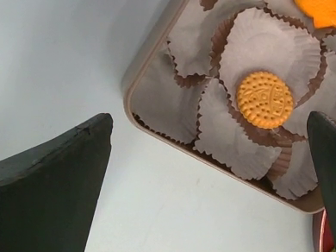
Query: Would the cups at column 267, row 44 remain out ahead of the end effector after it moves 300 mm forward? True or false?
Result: False
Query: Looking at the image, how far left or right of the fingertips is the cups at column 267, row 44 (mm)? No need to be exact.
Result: 49 mm right
